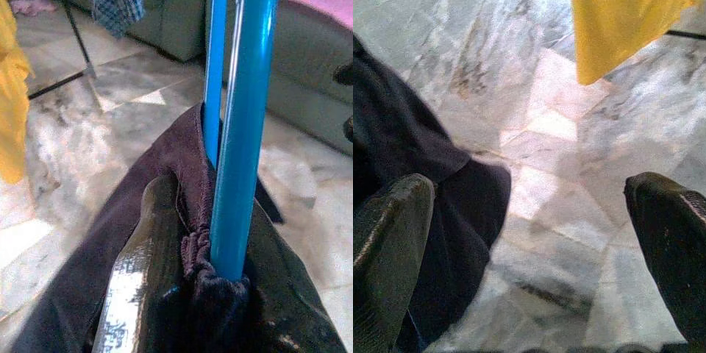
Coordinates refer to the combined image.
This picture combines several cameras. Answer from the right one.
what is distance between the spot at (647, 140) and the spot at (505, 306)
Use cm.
Roughly 58.4 centimetres.
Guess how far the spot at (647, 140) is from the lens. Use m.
About 0.848 metres from the camera.
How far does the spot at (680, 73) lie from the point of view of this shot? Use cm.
Roughly 95.0 centimetres from the viewpoint.
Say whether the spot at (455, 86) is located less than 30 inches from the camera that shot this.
no
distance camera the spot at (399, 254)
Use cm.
About 7.2 centimetres.
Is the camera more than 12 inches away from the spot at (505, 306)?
yes
